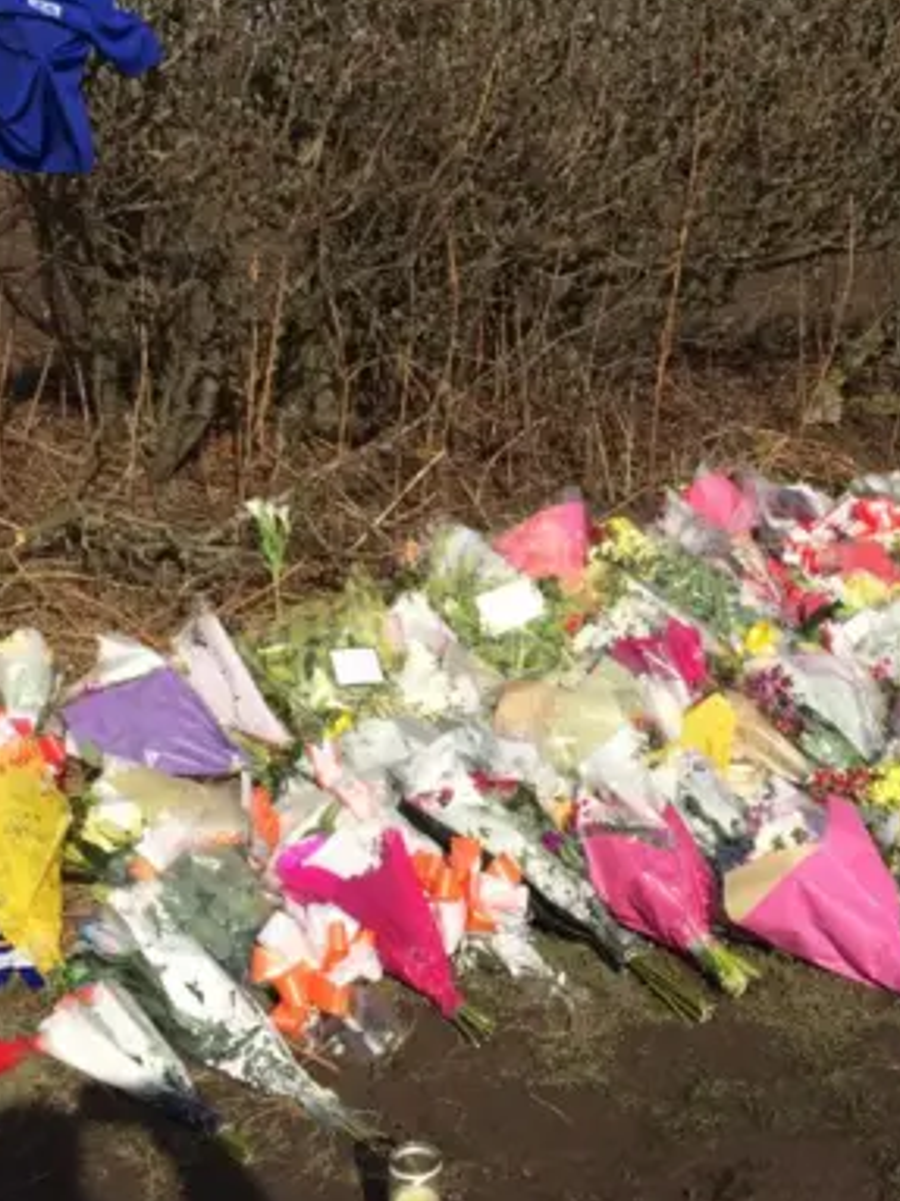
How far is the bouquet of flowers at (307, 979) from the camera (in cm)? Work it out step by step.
Endpoints: (298, 904), (298, 1042)
Physical span ≈ 29.1 cm
Span in pixels = 1042 − 904 = 138 px
Focal length ≈ 1570 px
Depth = focal length × physical span ÷ span in pixels = 1570 × 29.1 ÷ 138 = 331.1 cm
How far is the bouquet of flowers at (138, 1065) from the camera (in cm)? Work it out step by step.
Endpoints: (37, 1027), (218, 1125)
Physical span ≈ 39.4 cm
Span in pixels = √((218 − 37)² + (1125 − 1027)²) = 206 px
Depth = focal length × physical span ÷ span in pixels = 1570 × 39.4 ÷ 206 = 300.3 cm
